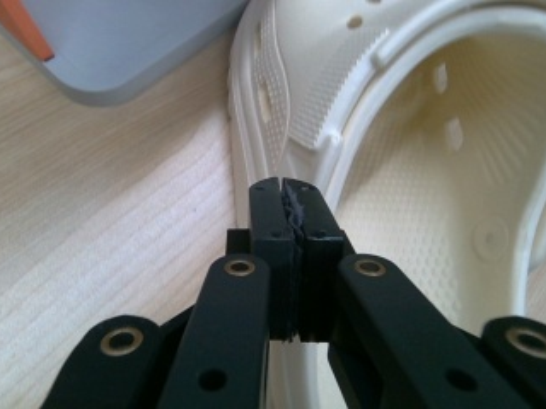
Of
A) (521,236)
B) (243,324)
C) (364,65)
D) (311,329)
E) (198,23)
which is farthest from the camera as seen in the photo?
(198,23)

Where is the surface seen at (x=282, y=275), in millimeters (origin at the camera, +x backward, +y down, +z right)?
(-83, 16, 2)

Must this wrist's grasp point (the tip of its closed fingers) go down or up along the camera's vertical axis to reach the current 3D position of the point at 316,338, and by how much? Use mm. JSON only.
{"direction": "down", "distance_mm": 29}

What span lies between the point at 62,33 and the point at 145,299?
13.2 cm

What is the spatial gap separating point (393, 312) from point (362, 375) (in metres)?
0.015

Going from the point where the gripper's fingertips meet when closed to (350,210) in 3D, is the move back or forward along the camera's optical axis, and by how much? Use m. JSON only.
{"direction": "forward", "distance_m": 0.073}

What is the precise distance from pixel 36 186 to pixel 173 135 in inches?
2.51

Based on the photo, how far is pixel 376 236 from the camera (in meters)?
0.183

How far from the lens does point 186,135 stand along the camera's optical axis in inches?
6.95

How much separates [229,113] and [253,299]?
0.133 meters

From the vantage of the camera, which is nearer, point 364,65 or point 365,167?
point 364,65

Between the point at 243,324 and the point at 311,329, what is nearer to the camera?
the point at 243,324

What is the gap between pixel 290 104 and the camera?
0.136 meters

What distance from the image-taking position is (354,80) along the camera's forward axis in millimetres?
111

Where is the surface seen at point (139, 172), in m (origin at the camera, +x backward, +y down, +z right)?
(-0.164, -0.014, -0.061)

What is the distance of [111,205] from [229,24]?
0.396ft

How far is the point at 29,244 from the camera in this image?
0.467 feet

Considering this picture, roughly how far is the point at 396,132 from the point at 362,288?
142 mm

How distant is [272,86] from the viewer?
0.150m

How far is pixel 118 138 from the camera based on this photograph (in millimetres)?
167

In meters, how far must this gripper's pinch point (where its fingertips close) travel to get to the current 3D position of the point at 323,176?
0.018

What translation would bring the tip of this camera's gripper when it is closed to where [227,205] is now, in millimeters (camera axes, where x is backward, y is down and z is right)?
(-58, -2, -22)

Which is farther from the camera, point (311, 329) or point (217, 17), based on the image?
point (217, 17)

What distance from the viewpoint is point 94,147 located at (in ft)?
0.534

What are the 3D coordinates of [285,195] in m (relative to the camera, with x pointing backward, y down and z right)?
(-0.109, -0.003, 0.003)

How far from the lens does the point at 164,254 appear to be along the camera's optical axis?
15.5 cm

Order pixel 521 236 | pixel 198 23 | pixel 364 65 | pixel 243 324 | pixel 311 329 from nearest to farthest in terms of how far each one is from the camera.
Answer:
pixel 243 324, pixel 311 329, pixel 364 65, pixel 521 236, pixel 198 23
